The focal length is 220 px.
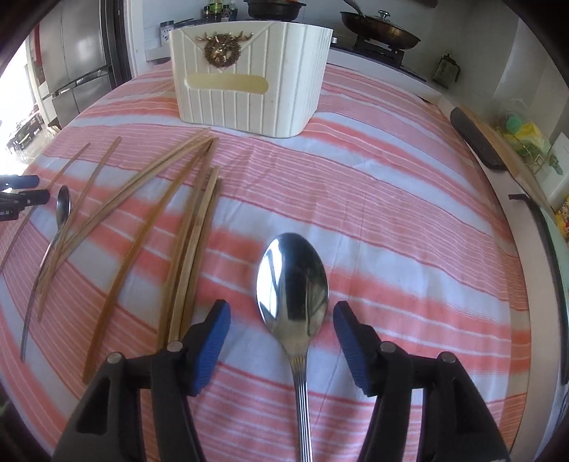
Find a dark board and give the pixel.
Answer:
(477, 141)

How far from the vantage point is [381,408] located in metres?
0.04

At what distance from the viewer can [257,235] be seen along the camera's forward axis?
148 millimetres

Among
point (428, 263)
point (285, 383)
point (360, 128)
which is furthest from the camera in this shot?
point (360, 128)

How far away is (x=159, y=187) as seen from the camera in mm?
162

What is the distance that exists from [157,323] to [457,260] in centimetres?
24.4

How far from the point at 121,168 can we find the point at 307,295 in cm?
21.8

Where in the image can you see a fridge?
[74,60]

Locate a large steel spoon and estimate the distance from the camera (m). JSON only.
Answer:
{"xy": [292, 280], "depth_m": 0.117}

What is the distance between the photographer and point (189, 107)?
0.649ft

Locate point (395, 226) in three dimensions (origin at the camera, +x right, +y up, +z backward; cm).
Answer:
(9.6, 1.6, -16.4)

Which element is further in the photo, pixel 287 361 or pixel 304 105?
pixel 304 105

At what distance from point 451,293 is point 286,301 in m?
0.14

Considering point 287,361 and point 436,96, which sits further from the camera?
point 436,96

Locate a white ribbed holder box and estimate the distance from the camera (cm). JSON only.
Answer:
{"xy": [249, 81], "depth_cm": 15.9}

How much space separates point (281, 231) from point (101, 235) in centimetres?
14.6

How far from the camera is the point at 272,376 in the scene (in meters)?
0.10

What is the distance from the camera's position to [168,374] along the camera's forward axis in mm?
57

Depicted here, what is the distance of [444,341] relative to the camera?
4.60 inches

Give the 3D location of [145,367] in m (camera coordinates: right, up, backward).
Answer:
(-0.053, -0.047, -0.063)

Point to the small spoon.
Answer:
(64, 207)

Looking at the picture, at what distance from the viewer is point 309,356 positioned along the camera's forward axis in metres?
0.11
